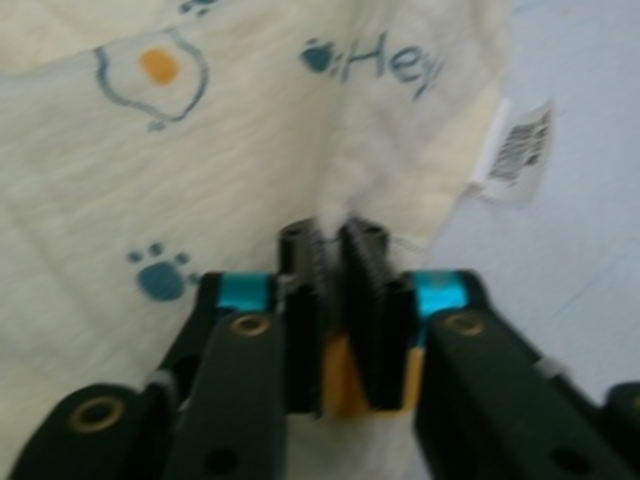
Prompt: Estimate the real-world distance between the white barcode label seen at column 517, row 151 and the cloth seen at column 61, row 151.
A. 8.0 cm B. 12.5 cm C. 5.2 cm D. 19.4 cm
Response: B.

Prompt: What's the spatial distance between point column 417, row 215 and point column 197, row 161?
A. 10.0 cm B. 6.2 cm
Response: B.

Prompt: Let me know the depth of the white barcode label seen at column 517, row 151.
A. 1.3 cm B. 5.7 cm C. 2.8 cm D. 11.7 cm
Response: D.

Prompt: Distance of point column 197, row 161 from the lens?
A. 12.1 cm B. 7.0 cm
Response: A.

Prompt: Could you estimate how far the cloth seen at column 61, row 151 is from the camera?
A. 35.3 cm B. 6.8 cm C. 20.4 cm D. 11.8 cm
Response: D.

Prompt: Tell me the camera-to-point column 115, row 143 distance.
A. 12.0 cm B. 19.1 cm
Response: A.

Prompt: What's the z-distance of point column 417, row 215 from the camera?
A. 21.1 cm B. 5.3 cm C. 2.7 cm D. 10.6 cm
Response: D.

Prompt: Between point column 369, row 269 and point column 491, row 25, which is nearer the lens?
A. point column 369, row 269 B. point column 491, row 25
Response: A.

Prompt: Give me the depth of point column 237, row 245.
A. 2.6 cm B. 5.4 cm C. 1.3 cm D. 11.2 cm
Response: D.

